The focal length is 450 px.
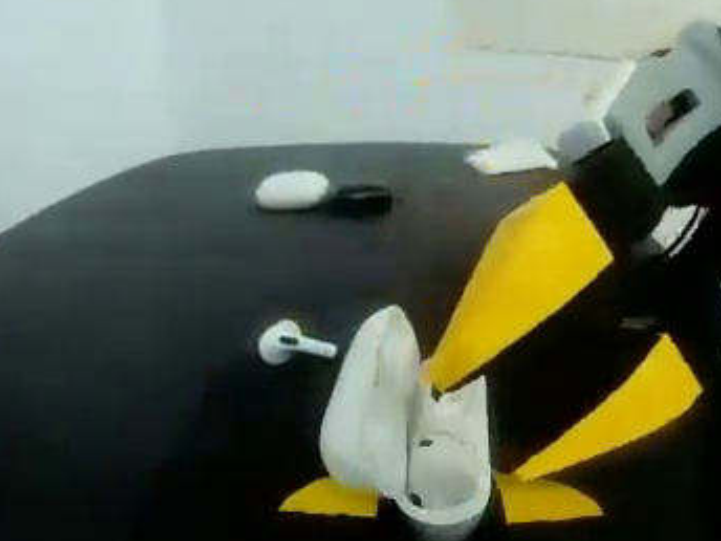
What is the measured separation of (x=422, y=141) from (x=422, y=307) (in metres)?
0.500

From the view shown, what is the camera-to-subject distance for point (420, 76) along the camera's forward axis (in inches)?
24.03

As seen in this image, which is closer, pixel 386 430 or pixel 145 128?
pixel 386 430

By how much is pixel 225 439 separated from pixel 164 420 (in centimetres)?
2.8

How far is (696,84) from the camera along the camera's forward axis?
0.273 feet

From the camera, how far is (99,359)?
0.182 m

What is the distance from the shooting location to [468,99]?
608 mm

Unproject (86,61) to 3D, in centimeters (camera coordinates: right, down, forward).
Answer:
(-42.8, -30.2, 52.3)

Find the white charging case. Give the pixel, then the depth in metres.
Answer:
(405,443), 0.085 metres

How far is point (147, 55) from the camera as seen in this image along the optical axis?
65.8 cm

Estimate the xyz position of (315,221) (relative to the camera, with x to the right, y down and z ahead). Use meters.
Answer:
(-0.034, -0.036, 0.330)

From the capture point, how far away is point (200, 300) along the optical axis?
228 millimetres

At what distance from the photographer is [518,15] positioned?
531 millimetres

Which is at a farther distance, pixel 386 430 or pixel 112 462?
pixel 112 462

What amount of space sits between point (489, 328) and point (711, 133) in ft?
0.257

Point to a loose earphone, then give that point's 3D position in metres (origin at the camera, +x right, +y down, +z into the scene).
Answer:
[294,342], at (-0.026, 0.028, 0.171)

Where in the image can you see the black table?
[53, 380]

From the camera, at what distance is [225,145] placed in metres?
0.740

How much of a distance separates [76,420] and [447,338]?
15.4 centimetres

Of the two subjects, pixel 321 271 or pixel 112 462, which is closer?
pixel 112 462
